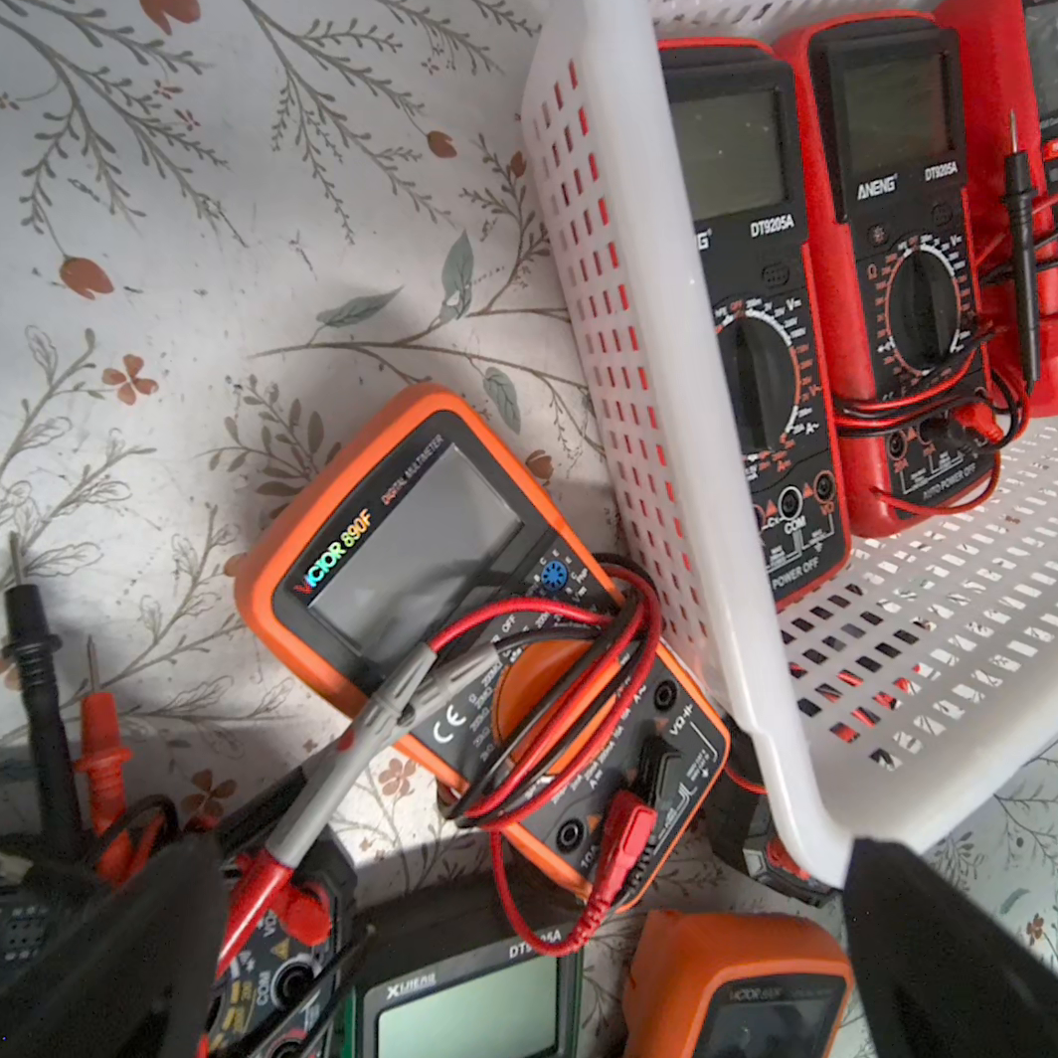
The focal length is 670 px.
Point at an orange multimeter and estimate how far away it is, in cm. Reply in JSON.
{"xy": [740, 986], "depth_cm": 24.5}
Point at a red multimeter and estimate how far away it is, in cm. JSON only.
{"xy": [879, 75], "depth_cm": 24.6}
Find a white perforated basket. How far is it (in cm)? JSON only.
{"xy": [978, 621], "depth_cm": 24.1}
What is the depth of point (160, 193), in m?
0.18
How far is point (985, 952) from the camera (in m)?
0.07
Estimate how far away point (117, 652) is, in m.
0.19
